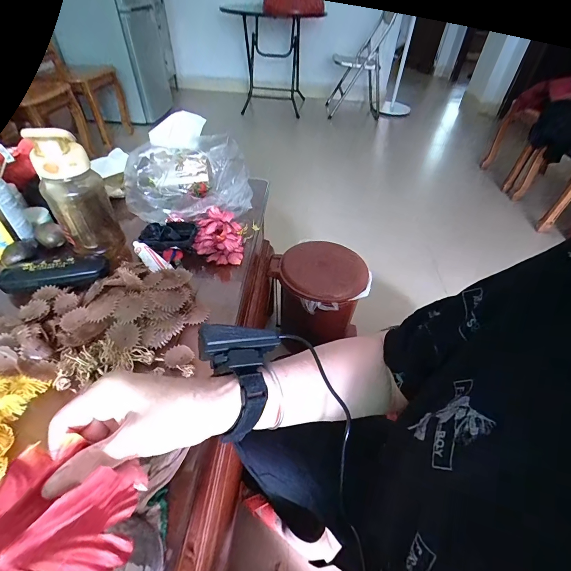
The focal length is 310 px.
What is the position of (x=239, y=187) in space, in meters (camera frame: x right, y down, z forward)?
(-0.099, -0.214, 0.684)

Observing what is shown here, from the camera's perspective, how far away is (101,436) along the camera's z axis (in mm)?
237

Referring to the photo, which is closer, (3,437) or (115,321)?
(3,437)

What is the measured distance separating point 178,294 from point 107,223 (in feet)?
0.706

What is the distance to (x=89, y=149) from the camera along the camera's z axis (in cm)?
217.5

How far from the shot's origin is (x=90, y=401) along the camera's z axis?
229 millimetres

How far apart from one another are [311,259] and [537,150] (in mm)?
1448

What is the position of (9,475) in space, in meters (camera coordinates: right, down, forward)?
(-0.172, 0.118, 0.195)

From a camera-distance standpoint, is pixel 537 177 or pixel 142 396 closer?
pixel 142 396

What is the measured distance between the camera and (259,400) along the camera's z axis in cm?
26.3

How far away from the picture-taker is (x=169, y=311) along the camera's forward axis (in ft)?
1.495

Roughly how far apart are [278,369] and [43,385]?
31.1 cm

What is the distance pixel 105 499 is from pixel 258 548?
2.187 ft

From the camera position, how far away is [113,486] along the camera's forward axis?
198mm

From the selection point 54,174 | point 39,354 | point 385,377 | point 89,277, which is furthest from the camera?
point 89,277

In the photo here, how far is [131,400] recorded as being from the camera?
230 mm

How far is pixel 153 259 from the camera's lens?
1.842 ft

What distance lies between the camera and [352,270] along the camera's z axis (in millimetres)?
936

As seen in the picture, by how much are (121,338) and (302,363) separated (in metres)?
0.271

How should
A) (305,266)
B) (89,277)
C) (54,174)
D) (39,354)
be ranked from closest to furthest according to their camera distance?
(39,354)
(54,174)
(89,277)
(305,266)

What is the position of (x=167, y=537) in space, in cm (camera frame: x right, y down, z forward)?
(-11.3, 24.2, 30.1)

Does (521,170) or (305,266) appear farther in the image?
(521,170)

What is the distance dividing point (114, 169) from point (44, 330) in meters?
0.432
